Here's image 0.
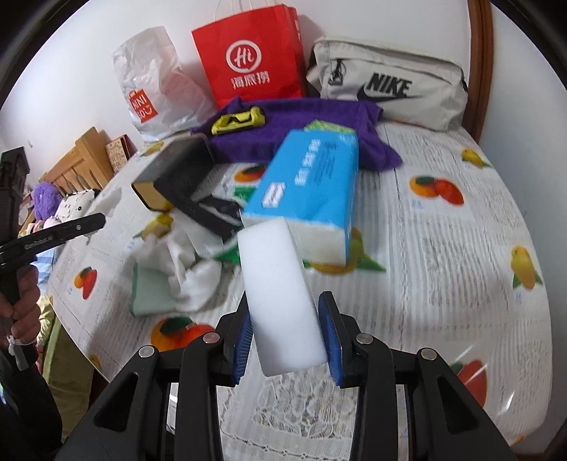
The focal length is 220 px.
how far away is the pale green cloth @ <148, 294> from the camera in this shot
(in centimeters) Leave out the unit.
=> 19.5
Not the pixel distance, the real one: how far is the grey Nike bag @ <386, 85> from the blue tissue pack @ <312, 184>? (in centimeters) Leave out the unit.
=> 33.6
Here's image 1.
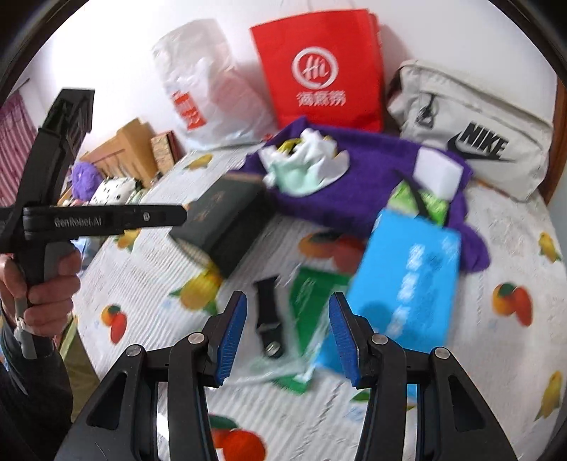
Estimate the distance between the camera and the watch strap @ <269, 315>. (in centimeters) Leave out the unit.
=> 20.1
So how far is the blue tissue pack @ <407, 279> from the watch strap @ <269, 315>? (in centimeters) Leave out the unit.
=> 12.9
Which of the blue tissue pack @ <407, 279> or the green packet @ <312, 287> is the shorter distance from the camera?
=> blue tissue pack
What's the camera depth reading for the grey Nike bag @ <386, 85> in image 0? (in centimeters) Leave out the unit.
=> 31.4
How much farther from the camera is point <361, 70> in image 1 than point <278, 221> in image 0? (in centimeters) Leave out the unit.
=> 14.6
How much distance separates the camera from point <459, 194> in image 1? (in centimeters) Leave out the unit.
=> 21.6
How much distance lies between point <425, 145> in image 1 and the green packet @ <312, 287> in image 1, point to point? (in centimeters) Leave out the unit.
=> 30.3
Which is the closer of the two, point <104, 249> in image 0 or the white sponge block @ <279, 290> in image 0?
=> white sponge block @ <279, 290> in image 0
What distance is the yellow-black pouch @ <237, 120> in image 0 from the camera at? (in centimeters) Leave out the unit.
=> 41.4
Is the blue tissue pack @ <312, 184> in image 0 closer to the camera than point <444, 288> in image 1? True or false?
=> false
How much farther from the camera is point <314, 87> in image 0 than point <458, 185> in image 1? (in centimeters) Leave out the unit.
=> 22.1
